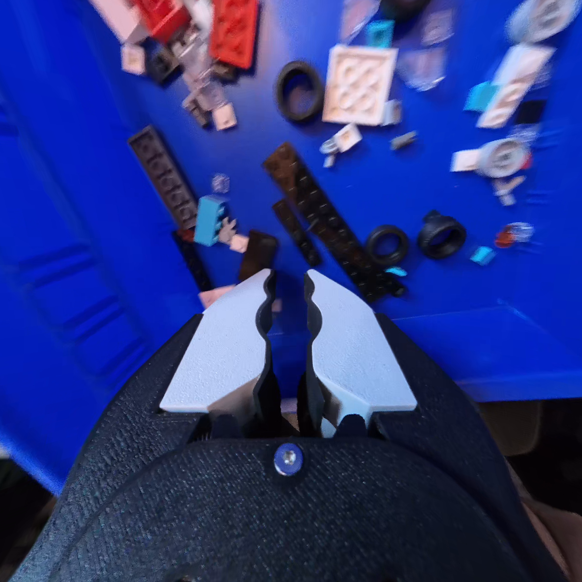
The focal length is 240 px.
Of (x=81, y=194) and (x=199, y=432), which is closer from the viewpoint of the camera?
(x=199, y=432)

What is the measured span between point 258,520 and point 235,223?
124mm

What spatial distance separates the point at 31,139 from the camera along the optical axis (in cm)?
8.3

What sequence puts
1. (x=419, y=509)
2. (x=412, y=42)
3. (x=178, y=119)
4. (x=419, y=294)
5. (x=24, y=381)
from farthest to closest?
(x=419, y=294) > (x=178, y=119) > (x=412, y=42) > (x=24, y=381) > (x=419, y=509)

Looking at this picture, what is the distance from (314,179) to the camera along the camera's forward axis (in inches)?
4.65

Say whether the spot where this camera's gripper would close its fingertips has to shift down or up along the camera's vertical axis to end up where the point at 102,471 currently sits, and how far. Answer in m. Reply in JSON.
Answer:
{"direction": "down", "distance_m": 0.047}

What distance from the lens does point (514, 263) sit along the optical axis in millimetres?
128

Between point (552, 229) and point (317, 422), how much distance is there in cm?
13.1

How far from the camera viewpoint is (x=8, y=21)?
0.266 feet

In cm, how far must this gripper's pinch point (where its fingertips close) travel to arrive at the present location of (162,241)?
7.2

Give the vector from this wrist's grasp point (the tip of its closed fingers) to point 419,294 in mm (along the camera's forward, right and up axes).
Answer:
(-1, 76, -12)

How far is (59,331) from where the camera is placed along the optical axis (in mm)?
85

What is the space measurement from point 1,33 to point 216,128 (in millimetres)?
69

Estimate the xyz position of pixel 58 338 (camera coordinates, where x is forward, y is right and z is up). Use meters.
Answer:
(0.085, -0.080, -0.016)

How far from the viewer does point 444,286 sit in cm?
13.9

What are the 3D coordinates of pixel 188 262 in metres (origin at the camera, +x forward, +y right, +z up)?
(0.145, -0.061, 0.017)

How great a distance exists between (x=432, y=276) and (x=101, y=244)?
6.39 inches

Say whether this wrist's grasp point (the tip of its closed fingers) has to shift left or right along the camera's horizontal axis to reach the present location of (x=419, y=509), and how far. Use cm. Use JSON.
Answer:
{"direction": "right", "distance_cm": 2.3}

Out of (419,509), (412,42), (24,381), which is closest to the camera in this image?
(419,509)

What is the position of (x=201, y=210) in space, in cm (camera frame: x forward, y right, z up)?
(12.8, -4.7, 4.2)

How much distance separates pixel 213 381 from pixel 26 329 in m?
0.063

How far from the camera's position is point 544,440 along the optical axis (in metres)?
0.297

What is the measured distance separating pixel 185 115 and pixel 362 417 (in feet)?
0.471

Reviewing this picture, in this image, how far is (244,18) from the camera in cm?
9.6

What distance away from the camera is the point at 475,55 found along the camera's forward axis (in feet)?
0.316

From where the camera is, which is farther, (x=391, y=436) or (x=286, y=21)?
(x=286, y=21)

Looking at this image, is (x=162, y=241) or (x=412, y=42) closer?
(x=412, y=42)
